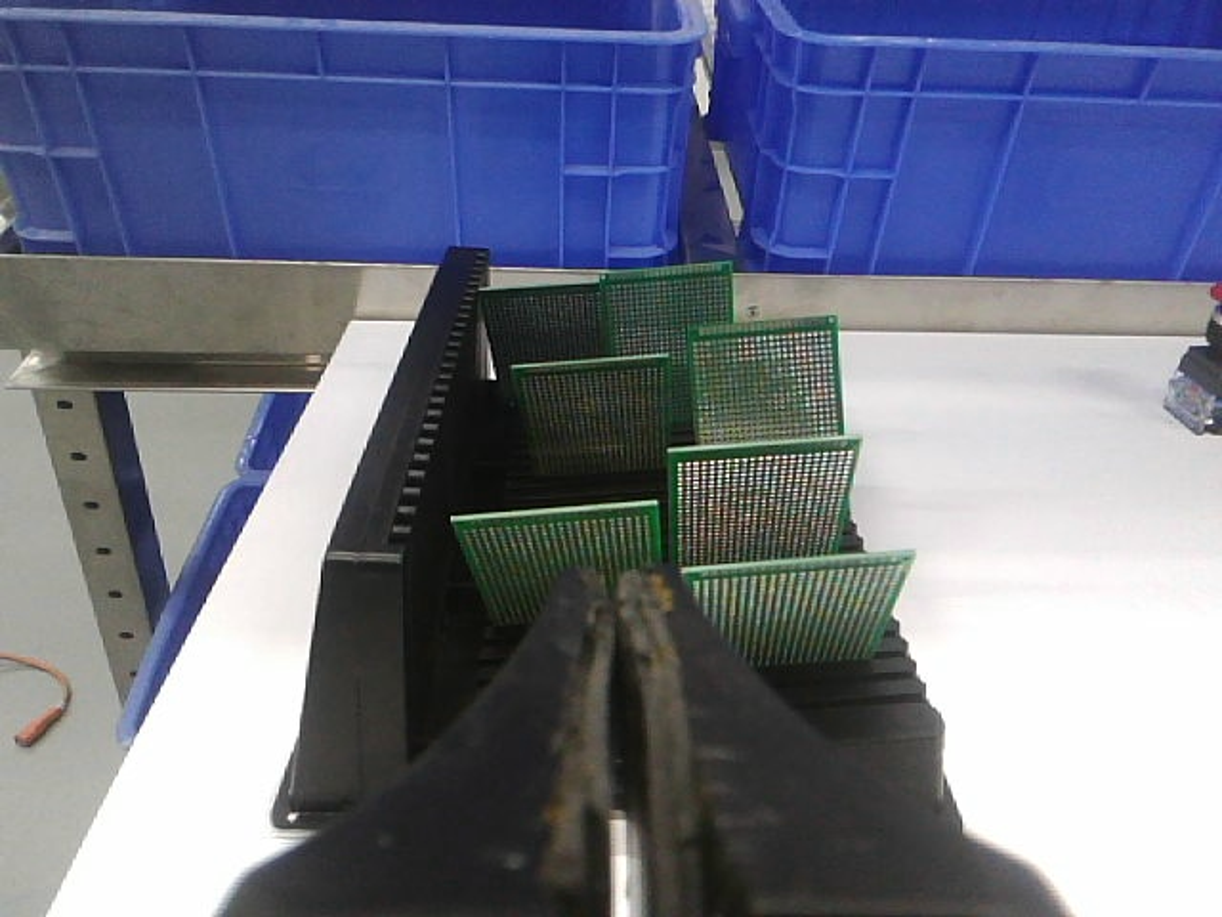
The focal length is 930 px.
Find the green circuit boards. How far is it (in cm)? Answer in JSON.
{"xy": [762, 501], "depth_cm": 31.2}
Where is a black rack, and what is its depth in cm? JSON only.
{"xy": [392, 556], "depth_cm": 24.5}
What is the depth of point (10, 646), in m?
1.303
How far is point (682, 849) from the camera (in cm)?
7.6
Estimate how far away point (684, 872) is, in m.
0.076
